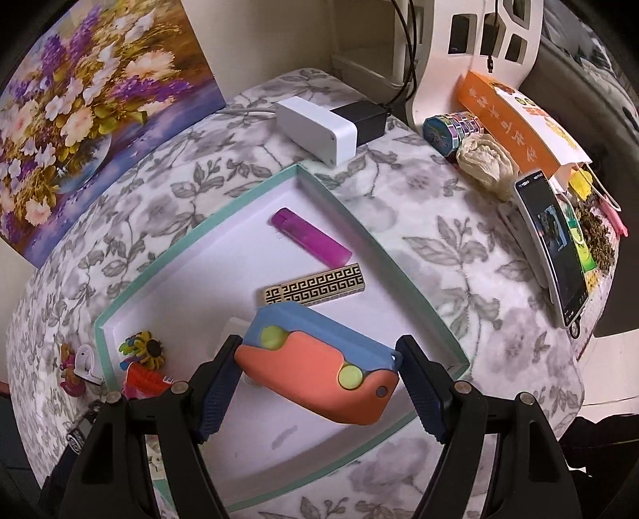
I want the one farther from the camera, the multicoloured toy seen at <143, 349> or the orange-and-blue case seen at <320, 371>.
multicoloured toy
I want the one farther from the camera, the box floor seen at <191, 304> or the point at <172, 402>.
box floor seen at <191, 304>
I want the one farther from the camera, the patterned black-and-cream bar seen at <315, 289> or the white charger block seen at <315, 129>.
white charger block
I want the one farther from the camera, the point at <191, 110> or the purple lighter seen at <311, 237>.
point at <191, 110>
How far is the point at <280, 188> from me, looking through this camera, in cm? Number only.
23.0
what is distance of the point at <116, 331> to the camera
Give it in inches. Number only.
8.3
